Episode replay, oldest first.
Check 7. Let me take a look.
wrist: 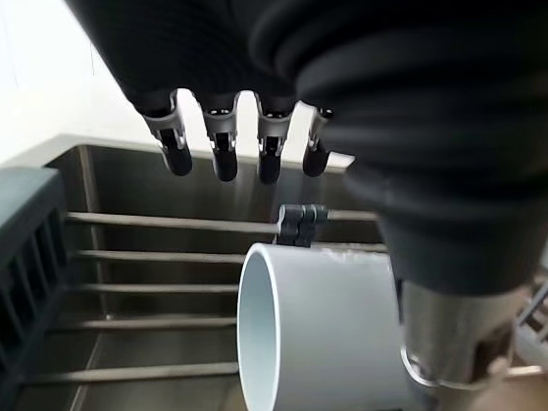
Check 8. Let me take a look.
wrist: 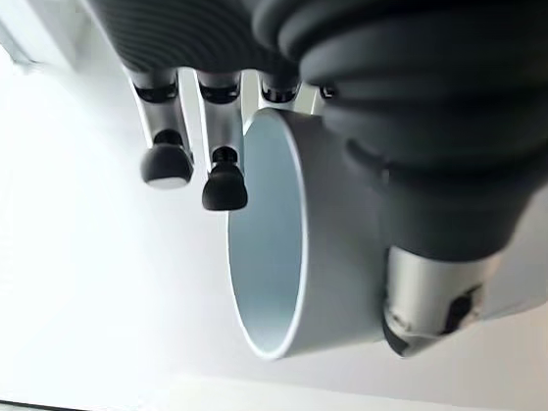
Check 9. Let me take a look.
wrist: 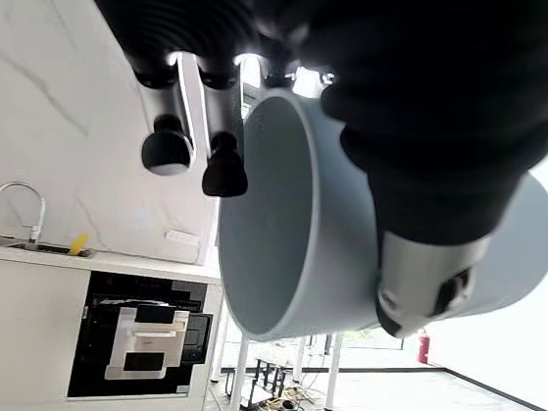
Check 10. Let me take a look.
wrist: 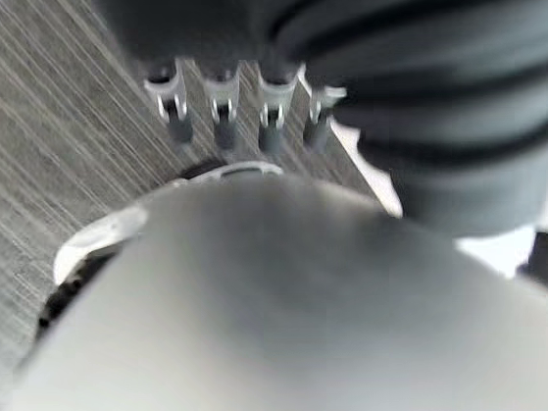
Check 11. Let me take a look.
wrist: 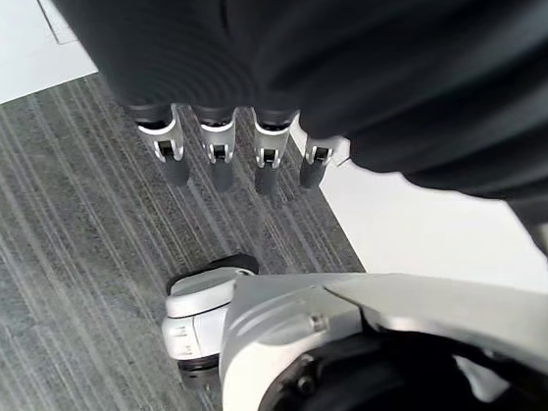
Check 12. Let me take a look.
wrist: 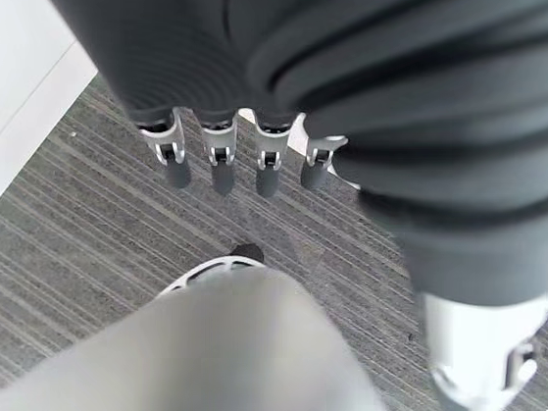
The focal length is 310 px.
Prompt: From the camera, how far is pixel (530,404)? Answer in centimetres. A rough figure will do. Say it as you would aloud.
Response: Sixty centimetres

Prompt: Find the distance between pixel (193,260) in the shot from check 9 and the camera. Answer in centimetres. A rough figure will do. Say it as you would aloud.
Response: Two hundred centimetres

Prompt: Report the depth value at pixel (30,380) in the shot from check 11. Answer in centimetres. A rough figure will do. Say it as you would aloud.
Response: Fifty-one centimetres

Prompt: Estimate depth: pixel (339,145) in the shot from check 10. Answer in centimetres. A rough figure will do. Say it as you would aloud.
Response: Sixty-seven centimetres

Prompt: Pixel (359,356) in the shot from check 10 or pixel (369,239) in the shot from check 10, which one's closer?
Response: Pixel (359,356) in the shot from check 10

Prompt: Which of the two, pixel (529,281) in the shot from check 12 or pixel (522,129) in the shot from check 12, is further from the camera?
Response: Pixel (529,281) in the shot from check 12

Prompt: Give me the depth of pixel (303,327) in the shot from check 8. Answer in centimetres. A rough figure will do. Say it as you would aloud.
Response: Nine centimetres

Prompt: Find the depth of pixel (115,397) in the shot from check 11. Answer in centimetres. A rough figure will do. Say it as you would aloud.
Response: Fifty-four centimetres

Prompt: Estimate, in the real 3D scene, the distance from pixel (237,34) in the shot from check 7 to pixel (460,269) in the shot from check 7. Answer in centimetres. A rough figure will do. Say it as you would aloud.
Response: Seven centimetres

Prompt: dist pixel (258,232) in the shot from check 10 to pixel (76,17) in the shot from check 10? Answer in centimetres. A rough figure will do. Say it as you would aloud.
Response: Sixty-two centimetres

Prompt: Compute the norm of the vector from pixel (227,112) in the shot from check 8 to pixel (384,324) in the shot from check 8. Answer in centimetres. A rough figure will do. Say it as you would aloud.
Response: Eleven centimetres

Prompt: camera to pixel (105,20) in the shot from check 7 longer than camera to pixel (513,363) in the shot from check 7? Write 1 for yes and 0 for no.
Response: 0

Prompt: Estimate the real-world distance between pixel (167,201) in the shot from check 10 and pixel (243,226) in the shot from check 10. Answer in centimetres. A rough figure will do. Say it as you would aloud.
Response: Six centimetres

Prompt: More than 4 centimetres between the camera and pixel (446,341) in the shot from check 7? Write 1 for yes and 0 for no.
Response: 1

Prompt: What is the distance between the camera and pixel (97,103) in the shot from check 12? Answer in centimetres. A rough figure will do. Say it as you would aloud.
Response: Sixty-five centimetres

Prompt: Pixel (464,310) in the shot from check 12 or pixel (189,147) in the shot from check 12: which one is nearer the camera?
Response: Pixel (464,310) in the shot from check 12

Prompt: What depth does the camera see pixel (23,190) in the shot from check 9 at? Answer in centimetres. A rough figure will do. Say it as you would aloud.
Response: One hundred sixty centimetres

